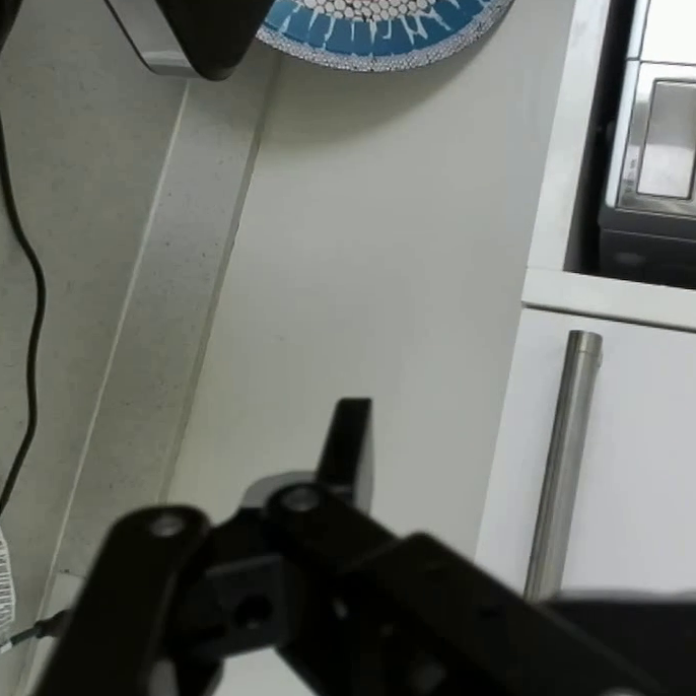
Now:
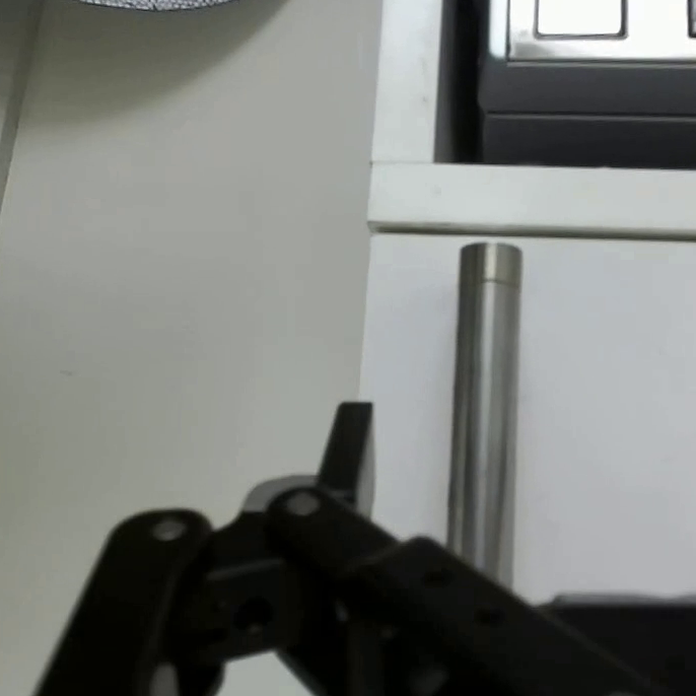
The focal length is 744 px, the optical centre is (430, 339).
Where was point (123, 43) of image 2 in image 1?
[342, 87]
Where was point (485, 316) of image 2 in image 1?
[577, 369]
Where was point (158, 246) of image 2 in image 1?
[354, 249]
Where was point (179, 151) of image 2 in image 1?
[376, 177]
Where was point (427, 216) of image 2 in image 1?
[555, 303]
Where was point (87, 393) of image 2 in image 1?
[293, 354]
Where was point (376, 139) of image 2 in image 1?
[531, 253]
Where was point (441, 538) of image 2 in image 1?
[541, 481]
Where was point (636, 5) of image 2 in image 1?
out of view
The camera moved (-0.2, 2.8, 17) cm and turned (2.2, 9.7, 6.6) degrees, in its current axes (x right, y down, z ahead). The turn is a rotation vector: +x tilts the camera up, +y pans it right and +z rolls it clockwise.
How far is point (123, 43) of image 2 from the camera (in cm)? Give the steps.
Match in image 1: (342, 87)
Lens distortion: small
Without the rotation = (342, 87) rotated by (-2.2, -9.7, -6.6) degrees = (185, 129)
Disparity in y = 129 - 43 = 86 px
Pixels from centre = 129 - 339 = -210 px
Depth = (focal length * move down - pixels from centre * move ahead) / disparity = (744 * 2.8 - (-210) * 17) / 86 = (2083.2 - (-3570)) / 86 = 5653.2 / 86 = 65.7 cm
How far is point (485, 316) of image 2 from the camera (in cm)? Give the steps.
Match in image 1: (577, 369)
Lens distortion: small
Without the rotation = (577, 369) rotated by (-2.2, -9.7, -6.6) degrees = (454, 387)
Disparity in y = 387 - 316 = 71 px
Pixels from centre = 387 - 339 = 48 px
Depth = (focal length * move down - pixels from centre * move ahead) / disparity = (744 * 2.8 - 48 * 17) / 71 = (2083.2 - 816) / 71 = 1267.2 / 71 = 17.8 cm
